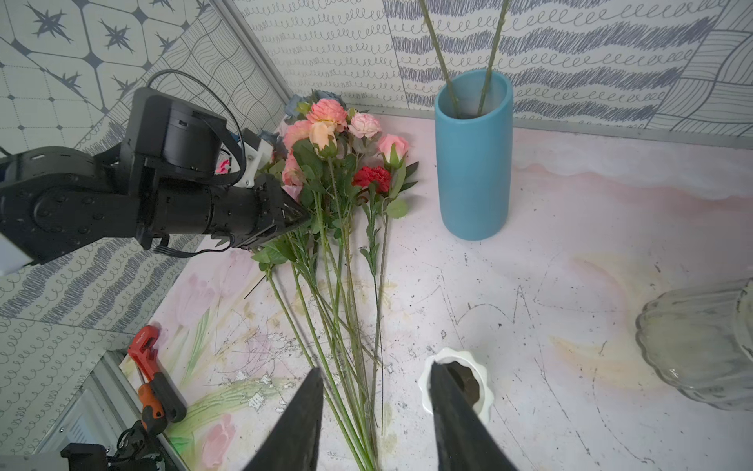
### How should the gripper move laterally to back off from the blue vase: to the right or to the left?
Left

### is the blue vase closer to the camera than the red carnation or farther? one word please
Closer

